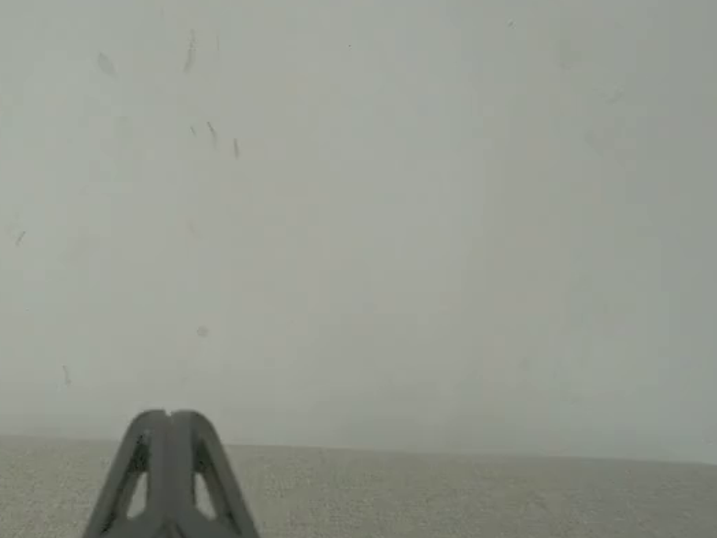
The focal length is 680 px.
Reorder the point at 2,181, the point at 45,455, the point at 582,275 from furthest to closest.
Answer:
the point at 582,275 > the point at 2,181 > the point at 45,455

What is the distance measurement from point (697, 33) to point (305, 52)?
251mm

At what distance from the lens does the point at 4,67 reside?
447 millimetres

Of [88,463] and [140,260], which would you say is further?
[140,260]

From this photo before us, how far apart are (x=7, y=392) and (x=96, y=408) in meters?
0.081

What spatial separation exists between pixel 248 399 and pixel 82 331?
15.0cm

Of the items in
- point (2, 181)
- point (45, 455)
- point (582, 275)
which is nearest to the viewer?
point (45, 455)

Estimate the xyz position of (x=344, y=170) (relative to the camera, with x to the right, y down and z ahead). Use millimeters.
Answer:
(-12, -70, 511)

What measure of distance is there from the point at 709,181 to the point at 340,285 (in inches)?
10.25

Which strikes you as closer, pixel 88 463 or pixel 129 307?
pixel 88 463

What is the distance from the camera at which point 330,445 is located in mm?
576

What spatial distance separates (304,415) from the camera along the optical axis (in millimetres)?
566

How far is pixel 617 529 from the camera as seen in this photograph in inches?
16.86

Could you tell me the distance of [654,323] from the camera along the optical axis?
1.884 ft

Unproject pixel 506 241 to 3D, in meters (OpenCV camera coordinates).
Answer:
(0.103, -0.018, 0.543)

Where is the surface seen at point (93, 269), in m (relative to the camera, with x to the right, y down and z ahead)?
(-0.205, -0.002, 0.504)

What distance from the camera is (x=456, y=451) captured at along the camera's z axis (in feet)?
1.931

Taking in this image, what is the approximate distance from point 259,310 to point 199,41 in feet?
0.662

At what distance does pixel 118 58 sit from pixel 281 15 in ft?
0.375

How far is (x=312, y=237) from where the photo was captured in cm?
52.3

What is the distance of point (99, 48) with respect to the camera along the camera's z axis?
18.00 inches

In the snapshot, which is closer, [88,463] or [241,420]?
[88,463]

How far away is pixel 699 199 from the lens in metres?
0.551
